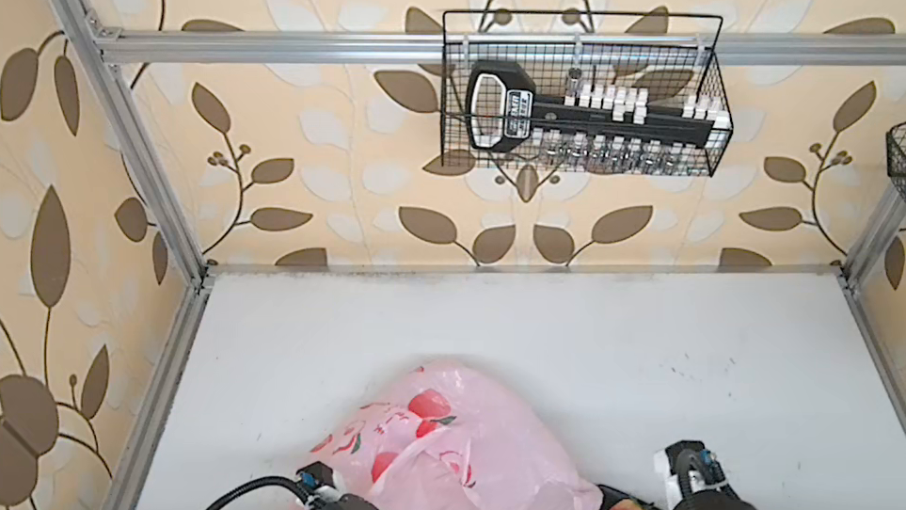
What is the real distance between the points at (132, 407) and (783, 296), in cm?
108.8
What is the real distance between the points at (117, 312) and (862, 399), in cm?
114.3
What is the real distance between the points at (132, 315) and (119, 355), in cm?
7.9
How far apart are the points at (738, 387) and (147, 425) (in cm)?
93.0
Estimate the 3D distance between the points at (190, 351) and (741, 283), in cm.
94.9
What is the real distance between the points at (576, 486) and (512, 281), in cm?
50.0
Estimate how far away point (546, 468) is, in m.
0.83
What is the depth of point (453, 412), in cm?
93.3
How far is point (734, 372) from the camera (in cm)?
109.9
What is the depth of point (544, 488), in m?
0.84
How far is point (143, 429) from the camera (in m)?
1.09
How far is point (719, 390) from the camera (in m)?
1.07
